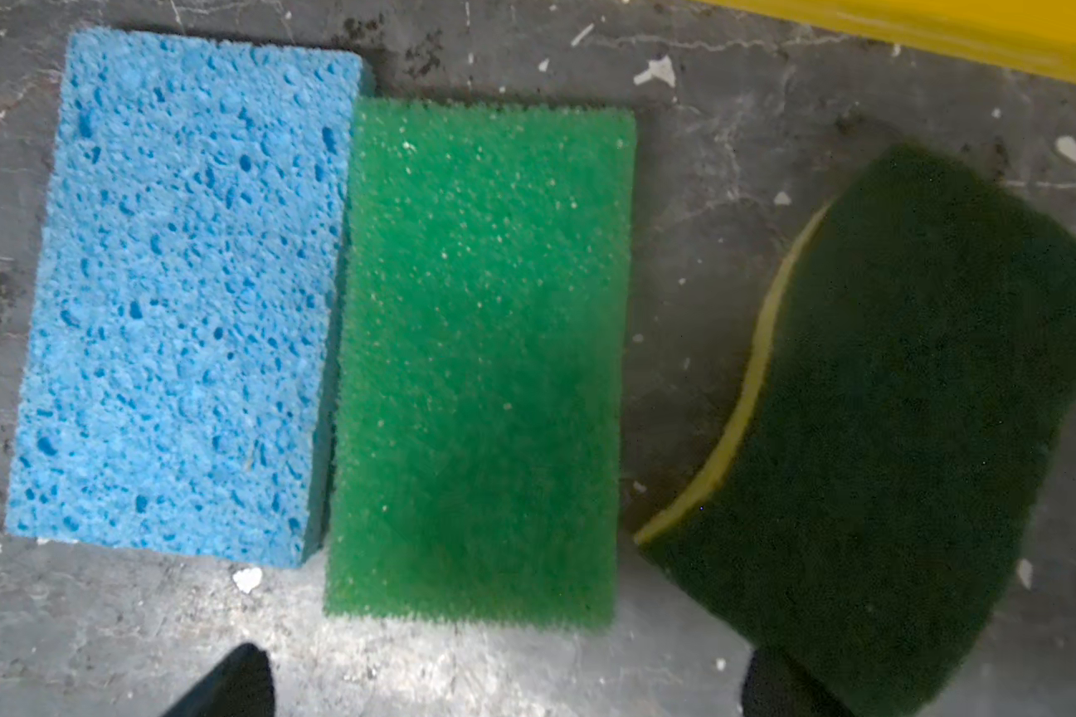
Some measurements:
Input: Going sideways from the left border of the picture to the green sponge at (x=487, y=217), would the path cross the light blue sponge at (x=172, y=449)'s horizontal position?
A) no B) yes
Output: B
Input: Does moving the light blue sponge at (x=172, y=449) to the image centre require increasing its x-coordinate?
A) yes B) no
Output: A
